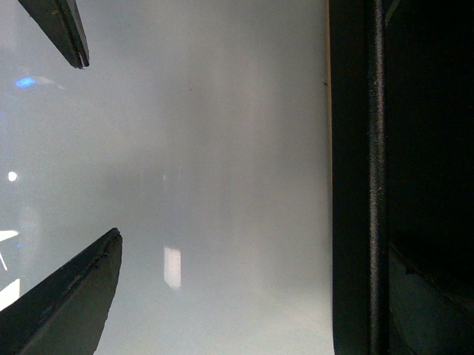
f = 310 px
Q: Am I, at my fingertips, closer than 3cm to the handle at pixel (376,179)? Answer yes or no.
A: No
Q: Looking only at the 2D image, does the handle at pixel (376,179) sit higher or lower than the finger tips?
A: Higher
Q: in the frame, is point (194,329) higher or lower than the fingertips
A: Lower
